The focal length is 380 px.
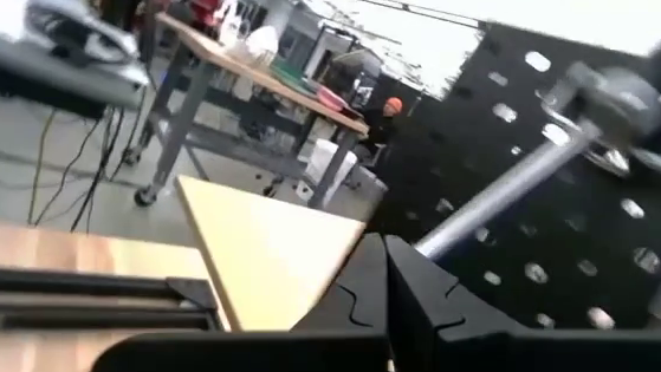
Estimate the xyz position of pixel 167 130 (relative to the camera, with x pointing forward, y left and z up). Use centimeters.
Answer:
(229.2, 95.6, 32.6)

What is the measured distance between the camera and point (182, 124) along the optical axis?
220.5 centimetres

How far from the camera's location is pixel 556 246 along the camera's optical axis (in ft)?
0.460

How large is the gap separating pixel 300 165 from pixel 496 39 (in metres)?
3.084

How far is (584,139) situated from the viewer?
0.449ft

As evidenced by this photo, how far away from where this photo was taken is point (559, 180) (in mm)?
143

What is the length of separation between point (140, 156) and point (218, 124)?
1.886 ft

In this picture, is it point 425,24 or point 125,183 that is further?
point 425,24

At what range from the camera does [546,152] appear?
146 millimetres

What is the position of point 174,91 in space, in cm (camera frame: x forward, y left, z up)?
(251.1, 100.2, 60.9)

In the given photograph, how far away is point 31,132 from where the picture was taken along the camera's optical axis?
2.320 metres

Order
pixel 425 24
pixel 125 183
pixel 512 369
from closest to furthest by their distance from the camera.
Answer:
pixel 512 369, pixel 125 183, pixel 425 24

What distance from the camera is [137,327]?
0.459m

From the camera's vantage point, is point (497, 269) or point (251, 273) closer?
point (497, 269)

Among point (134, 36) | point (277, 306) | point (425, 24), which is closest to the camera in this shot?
point (277, 306)

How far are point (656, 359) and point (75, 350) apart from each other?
49.2cm

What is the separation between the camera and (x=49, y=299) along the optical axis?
1.384 ft

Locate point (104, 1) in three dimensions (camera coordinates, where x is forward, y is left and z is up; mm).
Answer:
(951, 547, 448)

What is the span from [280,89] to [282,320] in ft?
5.888

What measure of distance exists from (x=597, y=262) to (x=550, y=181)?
0.034 metres

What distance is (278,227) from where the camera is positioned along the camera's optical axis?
963mm

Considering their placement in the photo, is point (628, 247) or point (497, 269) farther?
point (497, 269)

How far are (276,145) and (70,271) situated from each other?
109.14 inches
